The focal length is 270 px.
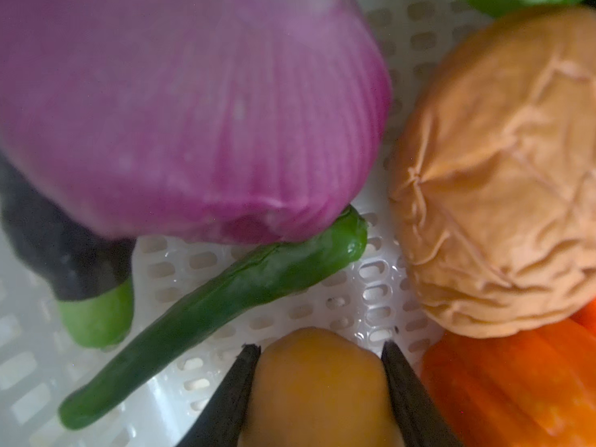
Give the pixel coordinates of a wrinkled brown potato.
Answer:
(520, 178)

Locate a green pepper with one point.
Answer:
(219, 304)

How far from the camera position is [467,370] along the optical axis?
0.283 ft

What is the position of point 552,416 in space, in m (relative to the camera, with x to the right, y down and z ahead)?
(0.066, 0.047, 0.068)

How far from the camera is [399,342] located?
0.389 ft

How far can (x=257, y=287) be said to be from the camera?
8.5cm

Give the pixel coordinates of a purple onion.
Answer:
(168, 111)

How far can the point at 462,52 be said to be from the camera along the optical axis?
0.06m

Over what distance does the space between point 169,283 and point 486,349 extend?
0.11 m

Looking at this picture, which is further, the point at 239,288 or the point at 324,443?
the point at 239,288

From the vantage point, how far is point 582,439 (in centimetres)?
6.5

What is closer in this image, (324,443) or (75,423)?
(324,443)

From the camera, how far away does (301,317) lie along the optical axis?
0.11 meters

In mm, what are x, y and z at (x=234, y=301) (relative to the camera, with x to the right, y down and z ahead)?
(-19, 22, 87)

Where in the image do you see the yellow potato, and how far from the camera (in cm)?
[323,396], 7.1 cm

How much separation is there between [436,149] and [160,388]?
12.9 centimetres

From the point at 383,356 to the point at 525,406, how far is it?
0.04 metres

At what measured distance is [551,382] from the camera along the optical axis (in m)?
0.07

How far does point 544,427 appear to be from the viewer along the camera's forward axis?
0.222 ft

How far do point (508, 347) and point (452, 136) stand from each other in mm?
67
